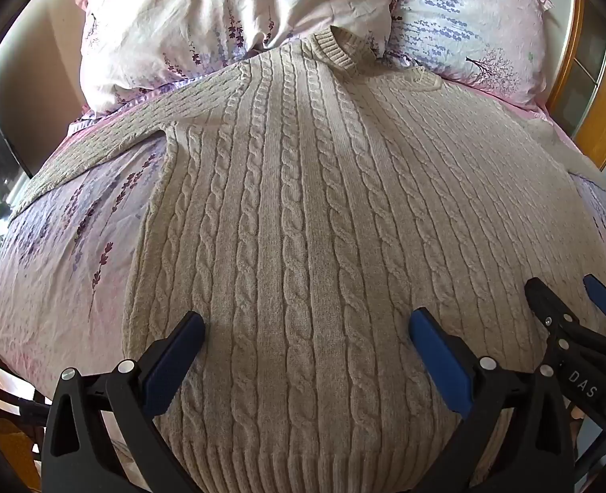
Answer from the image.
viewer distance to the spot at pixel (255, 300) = 0.117 meters
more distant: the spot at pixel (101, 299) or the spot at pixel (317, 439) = the spot at pixel (101, 299)
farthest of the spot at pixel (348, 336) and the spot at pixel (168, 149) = the spot at pixel (168, 149)
